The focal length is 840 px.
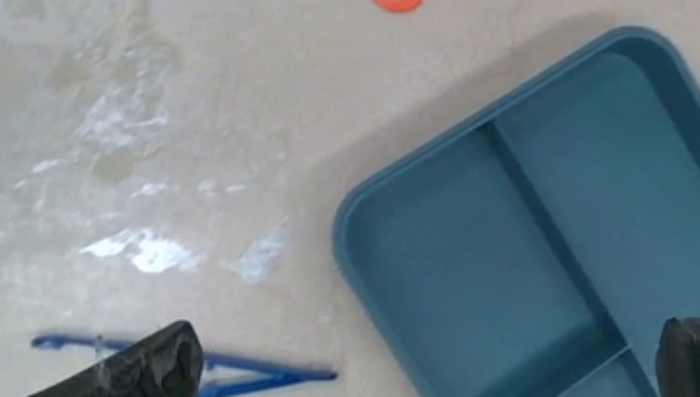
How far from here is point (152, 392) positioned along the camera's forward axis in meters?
0.130

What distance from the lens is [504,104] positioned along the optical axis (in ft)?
1.015

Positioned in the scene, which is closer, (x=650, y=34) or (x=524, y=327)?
(x=650, y=34)

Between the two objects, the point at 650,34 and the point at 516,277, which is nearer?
the point at 650,34

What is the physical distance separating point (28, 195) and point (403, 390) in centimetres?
15.5

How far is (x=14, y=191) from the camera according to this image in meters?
0.321

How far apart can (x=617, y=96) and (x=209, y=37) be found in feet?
0.540

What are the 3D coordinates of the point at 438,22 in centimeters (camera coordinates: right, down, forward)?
(3.6, -7.0, 33.4)

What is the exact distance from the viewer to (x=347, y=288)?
0.329 m

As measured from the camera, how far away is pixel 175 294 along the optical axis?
12.76 inches

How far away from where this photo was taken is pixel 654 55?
32.2 cm

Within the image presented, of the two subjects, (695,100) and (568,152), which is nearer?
(695,100)

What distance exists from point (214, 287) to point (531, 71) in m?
0.151

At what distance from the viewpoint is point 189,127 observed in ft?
1.069

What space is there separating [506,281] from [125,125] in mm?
156

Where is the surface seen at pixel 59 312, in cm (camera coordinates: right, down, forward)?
(-10.2, 4.1, 32.1)

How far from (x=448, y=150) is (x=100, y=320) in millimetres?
144

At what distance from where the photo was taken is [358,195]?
0.997 ft

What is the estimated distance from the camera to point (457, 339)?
33.1 cm

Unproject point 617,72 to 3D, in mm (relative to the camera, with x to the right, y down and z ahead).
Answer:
(112, -53, 338)

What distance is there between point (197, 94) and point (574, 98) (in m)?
0.149
